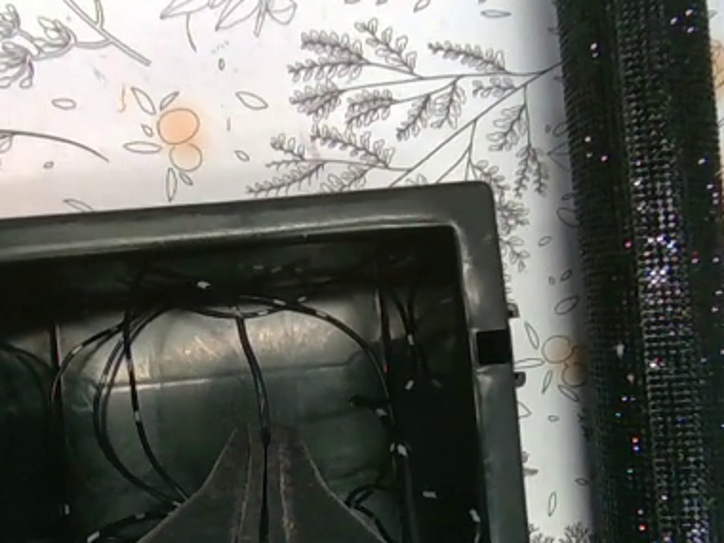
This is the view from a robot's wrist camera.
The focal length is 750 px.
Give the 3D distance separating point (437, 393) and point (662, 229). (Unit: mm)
That's roughly 80 mm.

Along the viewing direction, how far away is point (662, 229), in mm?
Around 212 mm.

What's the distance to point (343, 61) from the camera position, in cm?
It's about 24.3 cm away.

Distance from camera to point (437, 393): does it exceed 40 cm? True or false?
False

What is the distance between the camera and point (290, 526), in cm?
Roughly 9.0 cm.

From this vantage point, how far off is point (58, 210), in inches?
Its depth is about 8.7 in.

